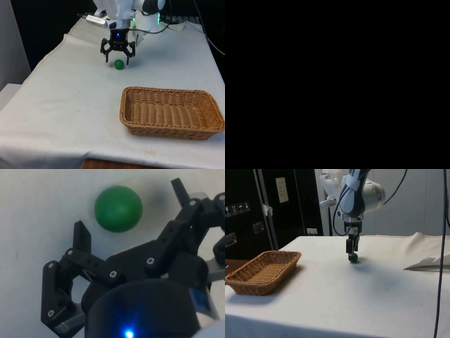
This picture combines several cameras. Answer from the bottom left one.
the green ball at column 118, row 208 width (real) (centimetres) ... 4
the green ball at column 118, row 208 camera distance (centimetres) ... 23
